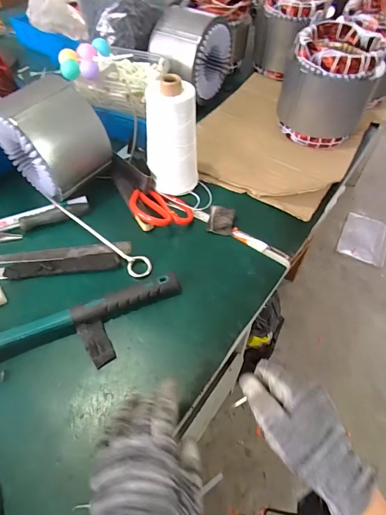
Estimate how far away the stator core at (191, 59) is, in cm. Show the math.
Opposite edges: (163, 12), (226, 77)
Actual size ~ 17.9 cm
Size in the image = sqrt((226 - 163)**2 + (77 - 12)**2) = 91 px
Focal length ~ 340 px
Distance = focal length * actual size / size in the image = 340 * 17.9 / 91 = 66.9 cm
